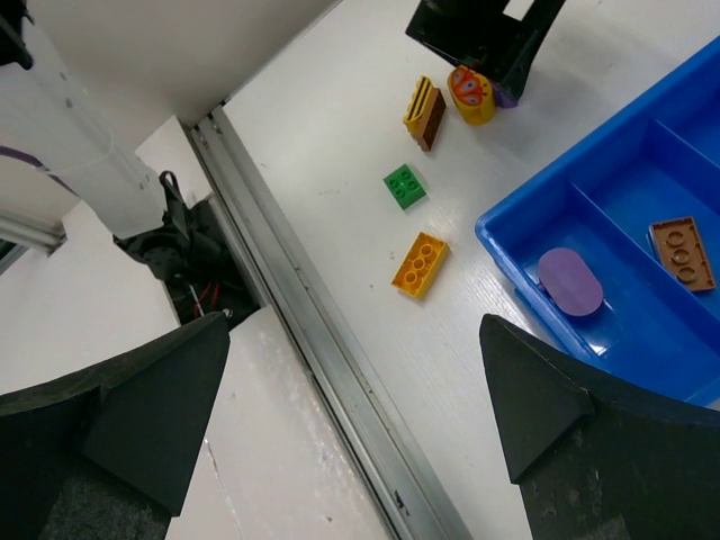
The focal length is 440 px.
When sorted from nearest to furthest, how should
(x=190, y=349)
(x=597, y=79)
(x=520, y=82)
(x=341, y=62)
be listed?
(x=190, y=349) → (x=520, y=82) → (x=597, y=79) → (x=341, y=62)

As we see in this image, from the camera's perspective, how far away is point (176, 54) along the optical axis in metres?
0.64

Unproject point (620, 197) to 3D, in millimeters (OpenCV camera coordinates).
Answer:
(231, -64, 404)

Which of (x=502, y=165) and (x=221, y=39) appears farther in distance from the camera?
(x=221, y=39)

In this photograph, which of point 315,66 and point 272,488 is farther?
point 315,66

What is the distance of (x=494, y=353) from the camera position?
13.3 cm

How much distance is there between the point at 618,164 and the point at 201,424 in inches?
16.19

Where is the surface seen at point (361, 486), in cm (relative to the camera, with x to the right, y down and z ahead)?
(-0.8, 20.9, 41.7)

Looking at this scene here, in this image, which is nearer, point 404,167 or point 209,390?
point 209,390

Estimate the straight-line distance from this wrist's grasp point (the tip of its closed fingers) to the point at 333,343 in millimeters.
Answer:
344

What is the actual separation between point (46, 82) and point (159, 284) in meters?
0.36

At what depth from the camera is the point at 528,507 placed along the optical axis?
0.10 m

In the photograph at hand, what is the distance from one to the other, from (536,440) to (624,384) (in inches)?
0.93

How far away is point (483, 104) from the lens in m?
0.47

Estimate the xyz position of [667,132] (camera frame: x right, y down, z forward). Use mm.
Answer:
(240, -109, 352)

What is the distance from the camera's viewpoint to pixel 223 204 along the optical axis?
24.30 inches

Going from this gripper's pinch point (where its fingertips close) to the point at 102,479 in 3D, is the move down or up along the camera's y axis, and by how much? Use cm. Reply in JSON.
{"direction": "down", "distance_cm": 2.0}

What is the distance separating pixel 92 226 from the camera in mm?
714

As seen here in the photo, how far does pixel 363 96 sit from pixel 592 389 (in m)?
0.55

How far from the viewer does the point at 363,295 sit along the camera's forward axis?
1.589ft

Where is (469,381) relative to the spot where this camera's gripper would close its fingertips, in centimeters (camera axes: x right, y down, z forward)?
(9.9, 8.9, 26.3)

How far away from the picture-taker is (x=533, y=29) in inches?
14.22

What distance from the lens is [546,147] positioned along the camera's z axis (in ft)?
1.49

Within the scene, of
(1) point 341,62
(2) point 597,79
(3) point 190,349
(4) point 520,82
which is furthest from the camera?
(1) point 341,62

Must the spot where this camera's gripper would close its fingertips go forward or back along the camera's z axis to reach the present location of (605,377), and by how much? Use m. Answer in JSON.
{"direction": "back", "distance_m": 0.057}

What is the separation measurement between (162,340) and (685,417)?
11.3 cm

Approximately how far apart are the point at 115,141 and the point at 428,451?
38.9 cm
